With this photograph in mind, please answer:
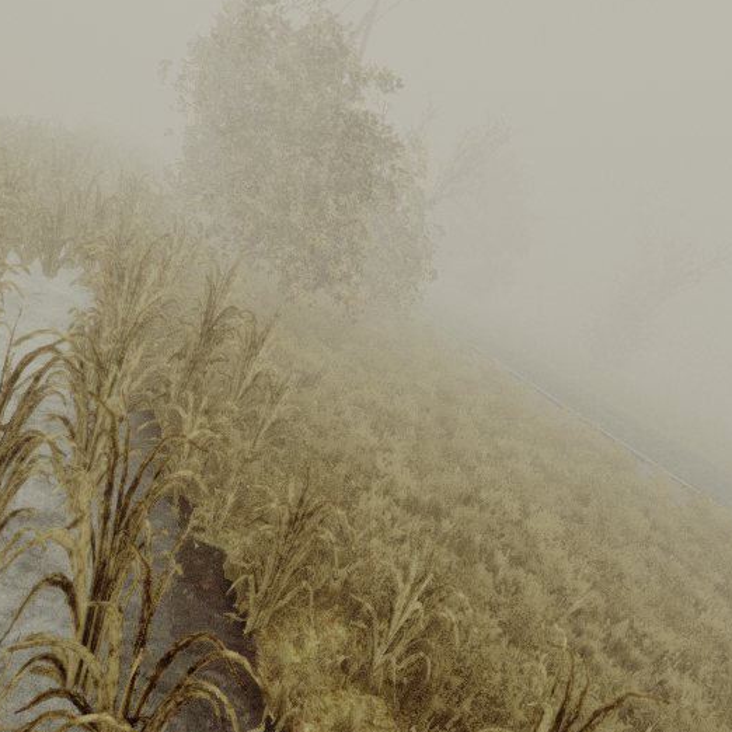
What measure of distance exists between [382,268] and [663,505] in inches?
457

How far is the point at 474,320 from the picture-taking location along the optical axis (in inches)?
1305

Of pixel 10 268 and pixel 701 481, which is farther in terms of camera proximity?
pixel 701 481

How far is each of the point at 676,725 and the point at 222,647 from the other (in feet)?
14.2

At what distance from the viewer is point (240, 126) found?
1080 centimetres

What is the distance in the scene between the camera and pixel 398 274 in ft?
55.2

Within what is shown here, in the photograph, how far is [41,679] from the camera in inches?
108

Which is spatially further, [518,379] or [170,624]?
[518,379]

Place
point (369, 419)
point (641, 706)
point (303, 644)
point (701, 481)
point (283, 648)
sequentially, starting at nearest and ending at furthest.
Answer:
point (283, 648) → point (303, 644) → point (641, 706) → point (369, 419) → point (701, 481)

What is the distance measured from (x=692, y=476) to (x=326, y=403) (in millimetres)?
12418

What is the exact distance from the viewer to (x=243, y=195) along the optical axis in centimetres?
1078

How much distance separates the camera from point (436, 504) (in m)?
6.02

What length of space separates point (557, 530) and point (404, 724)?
3.68m

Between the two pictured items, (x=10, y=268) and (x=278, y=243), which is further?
(x=278, y=243)

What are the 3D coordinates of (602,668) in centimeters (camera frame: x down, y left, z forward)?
(299, -235, 458)

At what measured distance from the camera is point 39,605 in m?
3.12

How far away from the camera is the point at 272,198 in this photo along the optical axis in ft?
35.6

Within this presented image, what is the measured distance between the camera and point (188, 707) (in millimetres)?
2880

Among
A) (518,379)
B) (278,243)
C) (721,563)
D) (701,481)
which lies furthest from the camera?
(518,379)

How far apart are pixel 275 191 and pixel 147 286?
626 cm
